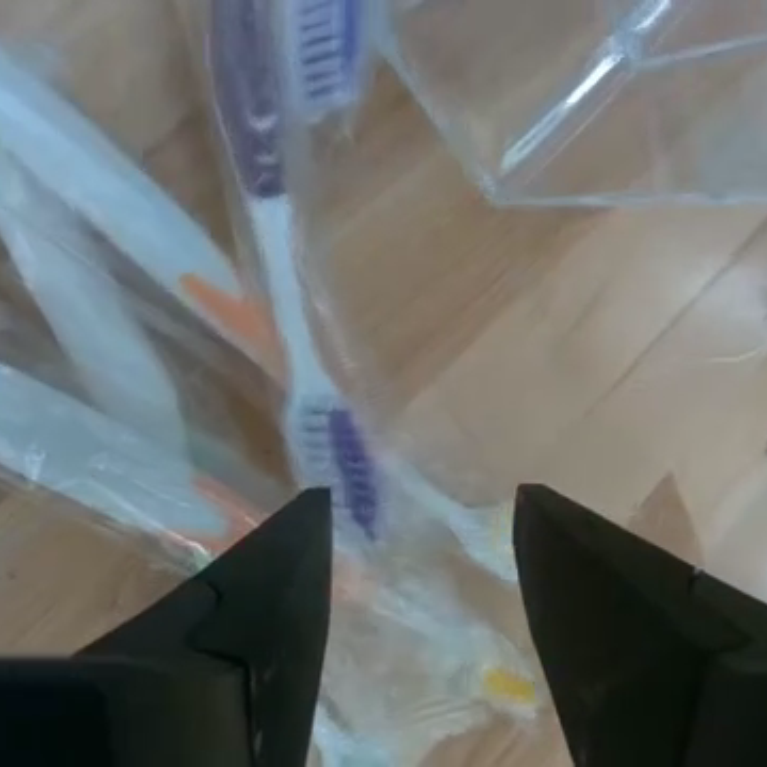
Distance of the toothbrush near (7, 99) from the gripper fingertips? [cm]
9.2 cm from the fingertips.
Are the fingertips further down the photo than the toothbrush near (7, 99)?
Yes.
